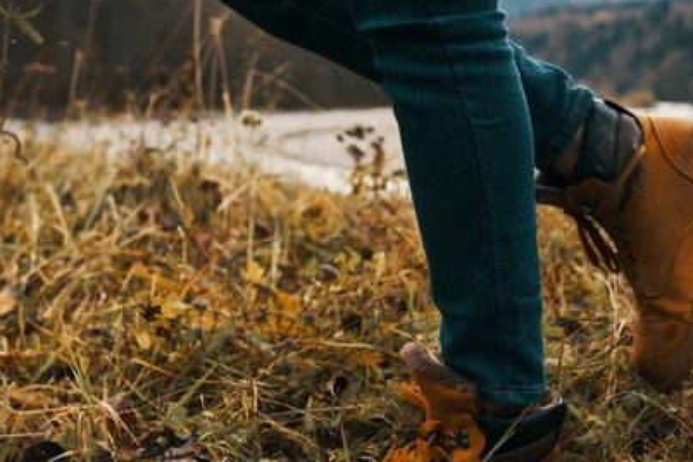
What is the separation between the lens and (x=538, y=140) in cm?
117

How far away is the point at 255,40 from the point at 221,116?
46 centimetres

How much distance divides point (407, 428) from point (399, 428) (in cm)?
2

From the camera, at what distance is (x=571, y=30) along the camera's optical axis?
25.7 ft

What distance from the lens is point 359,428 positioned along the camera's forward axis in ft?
4.32

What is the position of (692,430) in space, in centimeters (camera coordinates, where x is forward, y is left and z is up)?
(115, -47, -27)

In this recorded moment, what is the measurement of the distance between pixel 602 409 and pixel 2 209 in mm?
1866

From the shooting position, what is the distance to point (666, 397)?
1.28 metres

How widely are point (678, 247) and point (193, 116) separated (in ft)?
5.57

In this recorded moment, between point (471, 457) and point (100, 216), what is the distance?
5.53 ft

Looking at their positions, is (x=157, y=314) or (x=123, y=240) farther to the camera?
(x=123, y=240)

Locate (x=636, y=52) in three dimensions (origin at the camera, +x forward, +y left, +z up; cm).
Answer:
(714, -243, 150)

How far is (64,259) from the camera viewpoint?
2.06 metres

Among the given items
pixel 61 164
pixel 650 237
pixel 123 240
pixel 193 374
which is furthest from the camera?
pixel 61 164

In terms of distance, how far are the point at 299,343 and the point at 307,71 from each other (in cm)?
337

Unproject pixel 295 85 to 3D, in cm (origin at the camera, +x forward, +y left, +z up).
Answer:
(458, 26, 76)

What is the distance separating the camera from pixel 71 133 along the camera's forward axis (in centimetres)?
361

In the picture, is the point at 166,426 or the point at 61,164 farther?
the point at 61,164

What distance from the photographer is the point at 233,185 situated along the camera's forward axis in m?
2.35

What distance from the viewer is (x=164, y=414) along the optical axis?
1.37 m

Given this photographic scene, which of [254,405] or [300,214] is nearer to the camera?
[254,405]

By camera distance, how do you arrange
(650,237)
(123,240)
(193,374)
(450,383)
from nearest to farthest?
1. (450,383)
2. (650,237)
3. (193,374)
4. (123,240)

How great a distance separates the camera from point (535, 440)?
1.03 m
